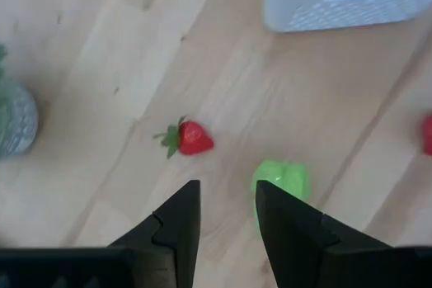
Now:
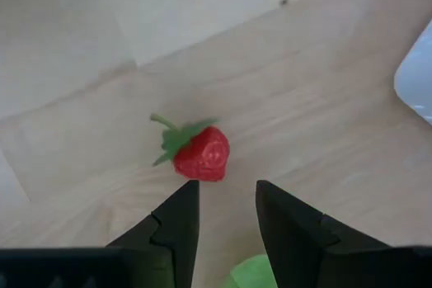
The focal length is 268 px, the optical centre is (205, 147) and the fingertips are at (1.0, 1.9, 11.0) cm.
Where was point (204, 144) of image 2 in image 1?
[184, 132]
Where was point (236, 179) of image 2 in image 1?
[222, 142]
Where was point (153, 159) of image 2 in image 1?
[165, 155]
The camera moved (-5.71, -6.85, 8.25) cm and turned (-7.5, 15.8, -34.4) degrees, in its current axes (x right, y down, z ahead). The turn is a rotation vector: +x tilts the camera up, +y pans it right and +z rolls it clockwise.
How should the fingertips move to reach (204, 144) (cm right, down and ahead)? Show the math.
Match in image 1: (184, 132)
Lens distortion: small
Without the rotation = (184, 132) rotated by (7.5, -15.8, 34.4) degrees = (134, 64)
Parallax in y = 64 - 144 = -80 px
Pixels from centre = 64 - 147 = -83 px
Depth = (focal length · move down - pixels from centre · move ahead) / parallax = (268 · (-6.85) - (-83) · 8.25) / (-80) = (-1835.8 - (-684.75)) / (-80) = -1151.05 / (-80) = 14.4 cm
Right of the camera = (x - centre x) · depth / focal length = (204 - 205) · 14.4 / 268 = -0.1 cm
Down from the camera = (y - centre y) · depth / focal length = (144 - 147) · 14.4 / 268 = -0.2 cm
Offset = (right, down, depth) - fingertips = (-0.1, -0.2, 14.4) - (1.0, 1.9, 11.0) = (-1.1, -2.1, 3.4) cm
Between the fingers? no
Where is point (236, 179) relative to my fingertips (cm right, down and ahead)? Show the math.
Match in image 1: (222, 142)
Lens distortion: small
Without the rotation = (222, 142) rotated by (7.5, -15.8, 34.4) degrees = (162, 97)
Parallax in y = 97 - 179 = -82 px
Pixels from centre = 97 - 147 = -50 px
Depth = (focal length · move down - pixels from centre · move ahead) / parallax = (268 · (-6.85) - (-50) · 8.25) / (-82) = (-1835.8 - (-412.5)) / (-82) = -1423.3 / (-82) = 17.4 cm
Right of the camera = (x - centre x) · depth / focal length = (236 - 205) · 17.4 / 268 = 2.0 cm
Down from the camera = (y - centre y) · depth / focal length = (179 - 147) · 17.4 / 268 = 2.1 cm
Offset = (right, down, depth) - fingertips = (2.0, 2.1, 17.4) - (1.0, 1.9, 11.0) = (1.0, 0.2, 6.4) cm
Between the fingers? no
